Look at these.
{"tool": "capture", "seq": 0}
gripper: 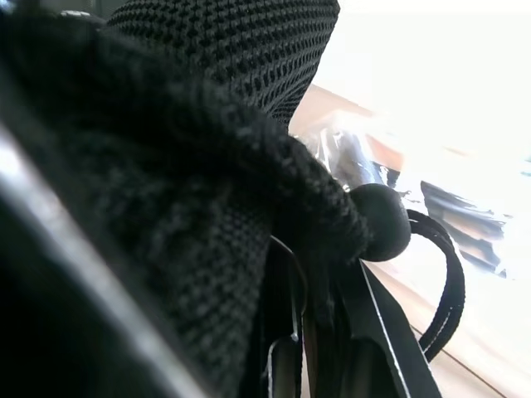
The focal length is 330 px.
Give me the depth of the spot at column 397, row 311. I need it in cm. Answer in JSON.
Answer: {"value_cm": 6.4}
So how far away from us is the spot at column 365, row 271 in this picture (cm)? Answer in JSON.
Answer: {"value_cm": 7.1}
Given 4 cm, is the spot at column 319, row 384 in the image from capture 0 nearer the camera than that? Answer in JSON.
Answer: {"value": false}
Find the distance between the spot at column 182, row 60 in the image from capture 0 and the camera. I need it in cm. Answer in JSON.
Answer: {"value_cm": 6.1}
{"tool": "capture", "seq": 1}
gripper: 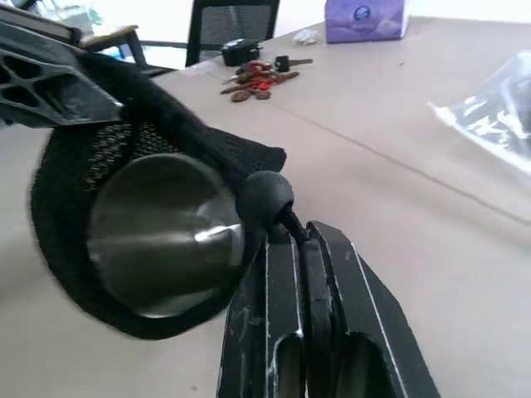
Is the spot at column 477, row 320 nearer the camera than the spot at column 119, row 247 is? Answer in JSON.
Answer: {"value": false}
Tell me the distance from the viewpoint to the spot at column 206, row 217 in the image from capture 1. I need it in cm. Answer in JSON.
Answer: {"value_cm": 12.0}
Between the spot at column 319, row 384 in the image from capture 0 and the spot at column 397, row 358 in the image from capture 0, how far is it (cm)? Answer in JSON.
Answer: {"value_cm": 1.8}
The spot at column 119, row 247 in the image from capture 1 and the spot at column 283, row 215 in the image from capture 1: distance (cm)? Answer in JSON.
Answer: {"value_cm": 6.5}
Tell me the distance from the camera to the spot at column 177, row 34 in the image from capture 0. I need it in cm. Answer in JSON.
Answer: {"value_cm": 6.3}
